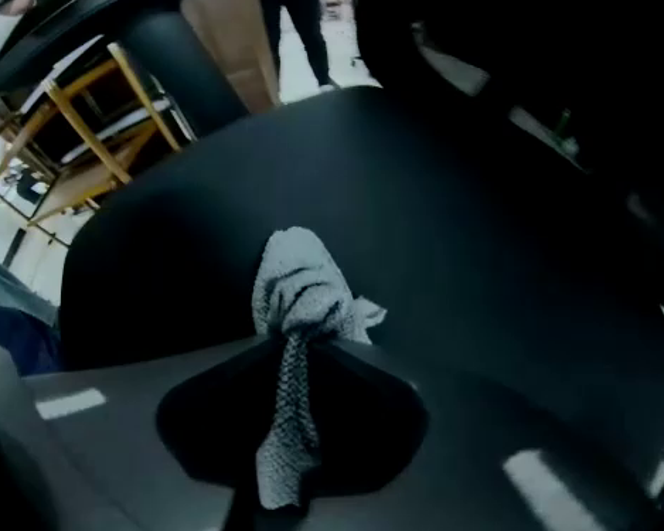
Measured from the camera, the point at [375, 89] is 210 mm away.
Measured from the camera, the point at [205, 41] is 313 mm away.
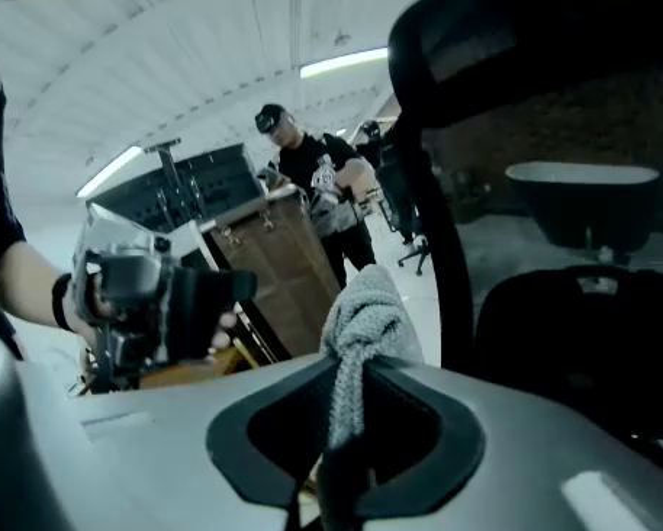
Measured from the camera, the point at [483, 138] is 200 mm away.
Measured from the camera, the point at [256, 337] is 735 mm away.
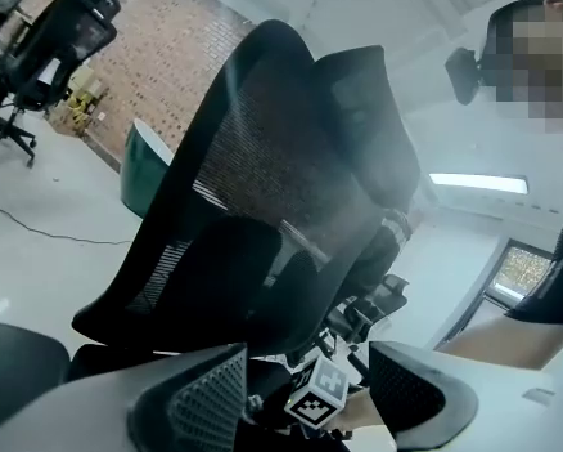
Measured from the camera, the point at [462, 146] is 1613 mm away.
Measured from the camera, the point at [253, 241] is 301 mm away.
